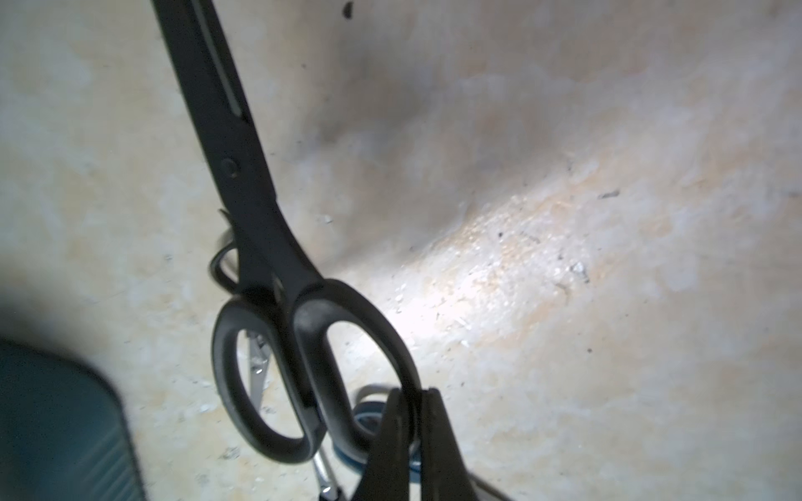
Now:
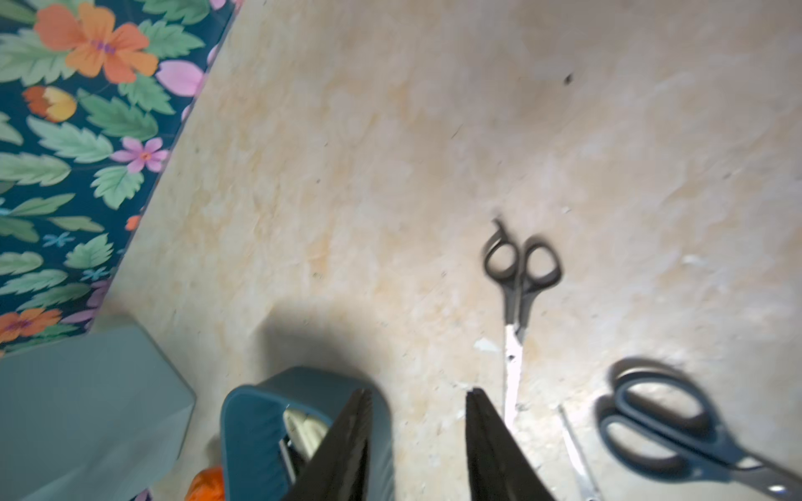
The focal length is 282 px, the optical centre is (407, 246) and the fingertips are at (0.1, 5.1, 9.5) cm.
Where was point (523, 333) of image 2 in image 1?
[267, 345]
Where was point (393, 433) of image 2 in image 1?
[126, 415]
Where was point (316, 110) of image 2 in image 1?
out of view
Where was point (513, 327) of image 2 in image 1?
[257, 340]
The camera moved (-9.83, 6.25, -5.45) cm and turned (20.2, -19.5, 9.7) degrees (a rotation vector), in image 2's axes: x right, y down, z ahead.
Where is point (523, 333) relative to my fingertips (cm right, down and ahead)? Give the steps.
Match in image 1: (267, 345)
Lens distortion: small
Corrected for the turn = (267, 345) rotated by (-20.2, 19.5, -9.7) degrees = (385, 478)
Parallax in y = 478 - 333 = 145 px
Pixels from centre = 478 - 246 = 232 px
Depth = (focal length × move down - pixels from centre × move ahead) / parallax = (282 × 6.25 - 232 × (-5.45)) / 145 = (1762.5 - (-1264.4)) / 145 = 3026.9 / 145 = 20.9 cm
Right of the camera ≈ 8.5 cm
Down from the camera ≈ 6.0 cm
Offset = (right, down, depth) - fingertips = (8.5, 6.0, 20.9) - (0.1, 5.1, 9.5) = (8.4, 0.9, 11.4) cm
Between the fingers? no
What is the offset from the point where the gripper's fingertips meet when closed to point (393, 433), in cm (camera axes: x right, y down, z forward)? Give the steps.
Match in image 1: (126, 415)
Lens distortion: small
Corrected for the turn = (126, 415) rotated by (-20.2, 19.5, -9.7) degrees = (257, 565)
Parallax in x = 257 - 393 = -136 px
Pixels from centre = 257 - 407 = -150 px
Depth = (focal length × move right - pixels from centre × move ahead) / parallax = (282 × (-9.83) - (-150) × (-5.45)) / (-136) = (-2772.06 - 817.5) / (-136) = -3589.56 / (-136) = 26.4 cm
Right of the camera ≈ -1.4 cm
Down from the camera ≈ 16.4 cm
Offset = (right, down, depth) - fingertips = (-1.4, 16.4, 26.4) - (0.1, 5.1, 9.5) = (-1.5, 11.3, 16.9) cm
Between the fingers? no
